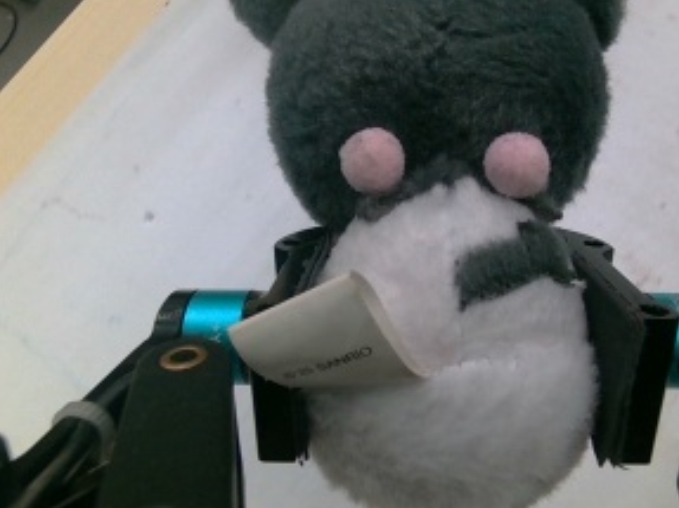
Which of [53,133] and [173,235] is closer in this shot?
[173,235]

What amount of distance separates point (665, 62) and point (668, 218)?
0.293 ft

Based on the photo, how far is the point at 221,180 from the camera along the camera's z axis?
0.29 m

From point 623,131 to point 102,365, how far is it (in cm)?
29.5

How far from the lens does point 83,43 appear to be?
371mm

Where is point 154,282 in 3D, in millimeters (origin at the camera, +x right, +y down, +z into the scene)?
(-98, 15, 285)

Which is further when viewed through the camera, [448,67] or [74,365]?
[74,365]

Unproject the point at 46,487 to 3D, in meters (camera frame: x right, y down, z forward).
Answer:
(-0.032, 0.025, 0.059)

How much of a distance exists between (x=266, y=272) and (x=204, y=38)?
16.0cm

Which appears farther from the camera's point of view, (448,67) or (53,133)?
(53,133)

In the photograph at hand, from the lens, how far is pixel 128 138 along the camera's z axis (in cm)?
31.5

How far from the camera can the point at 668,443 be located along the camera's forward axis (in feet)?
0.69

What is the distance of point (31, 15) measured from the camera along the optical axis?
130.8 centimetres

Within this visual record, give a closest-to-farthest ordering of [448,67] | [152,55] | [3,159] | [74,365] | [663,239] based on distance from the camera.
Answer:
[448,67] < [663,239] < [74,365] < [152,55] < [3,159]

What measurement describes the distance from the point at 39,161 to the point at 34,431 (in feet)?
0.51

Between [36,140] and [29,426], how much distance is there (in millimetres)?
183

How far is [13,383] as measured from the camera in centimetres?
28.7

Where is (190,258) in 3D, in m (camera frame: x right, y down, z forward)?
(-0.079, 0.002, 0.284)

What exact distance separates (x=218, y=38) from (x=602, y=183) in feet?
0.79

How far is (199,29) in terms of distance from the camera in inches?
12.90

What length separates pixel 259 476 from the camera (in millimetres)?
245

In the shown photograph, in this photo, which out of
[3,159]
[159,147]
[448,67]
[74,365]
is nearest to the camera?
[448,67]

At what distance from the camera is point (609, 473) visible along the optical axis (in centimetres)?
21.2
